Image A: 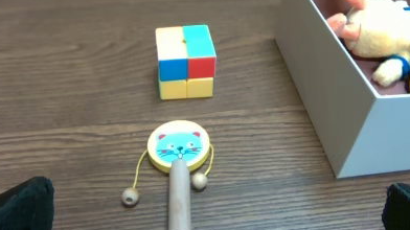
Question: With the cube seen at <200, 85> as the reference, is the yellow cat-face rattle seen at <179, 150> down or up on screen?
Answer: Down.

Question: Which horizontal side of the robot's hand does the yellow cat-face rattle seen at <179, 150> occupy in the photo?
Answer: Left.

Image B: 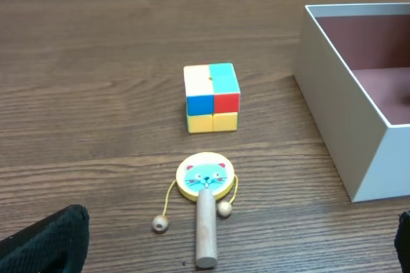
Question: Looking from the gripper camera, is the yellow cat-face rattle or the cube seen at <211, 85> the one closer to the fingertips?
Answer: The yellow cat-face rattle.

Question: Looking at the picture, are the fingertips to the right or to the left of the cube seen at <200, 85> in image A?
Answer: Right.

